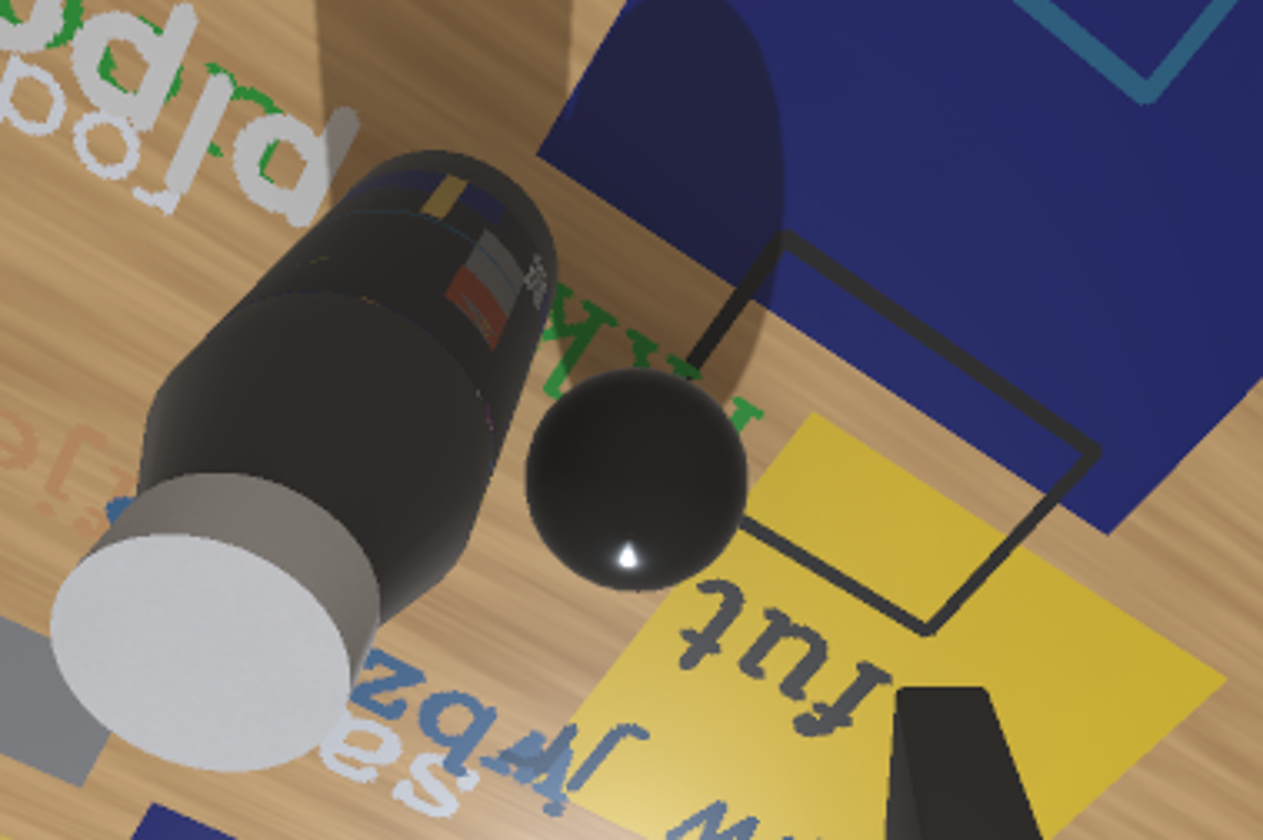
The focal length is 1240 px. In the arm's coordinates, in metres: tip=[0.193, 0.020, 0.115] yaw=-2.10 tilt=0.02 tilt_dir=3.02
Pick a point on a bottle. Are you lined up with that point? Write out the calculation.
Bottle: pixel (311, 468)
Where the gripper would land: (575, 256)
Error right in the image ≈ -0.017 m
Error up in the image ≈ 0.011 m, after correcting for the viewing angle (in raw pixels, the point is below the landing spot)
Image right, in the arm's axes = (cos(yaw), sin(yaw)) = (cos(-2.10), sin(-2.10)) = (-0.505, -0.863)
Image up, in the arm's axes = (-sin(yaw), cos(yaw)) = (0.863, -0.505)
Move = error right * image right + error up * image up = -0.017 * (-0.505, -0.863) + 0.011 * (0.863, -0.505) = (0.018, 0.009) m
Goal = tip + move = (0.193, 0.020) + (0.018, 0.009) = (0.211, 0.029) m
Distance to move = sqrt(0.018^2 + 0.009^2) = 0.02012 m
Lined up (within 0.02 m)? 0.02012 >= 0.02, so no
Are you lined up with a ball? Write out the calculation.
Ball: pixel (634, 478)
Where the gripper would land: (575, 256)
Error right in the image ≈ 0.012 m
Error up in the image ≈ -0.027 m
Image right, in the arm's axes = (cos(yaw), sin(yaw)) = (cos(-2.10), sin(-2.10)) = (-0.505, -0.863)
Image up, in the arm's axes = (-sin(yaw), cos(yaw)) = (0.863, -0.505)
Move = error right * image right + error up * image up = 0.012 * (-0.505, -0.863) + (-0.027) * (0.863, -0.505) = (-0.029, 0.003) m
Goal = tip + move = (0.193, 0.020) + (-0.029, 0.003) = (0.164, 0.023) m
Distance to move = sqrt((-0.029)^2 + 0.003^2) = 0.029 m
Lined up (within 0.02 m)? 0.029 >= 0.02, so no
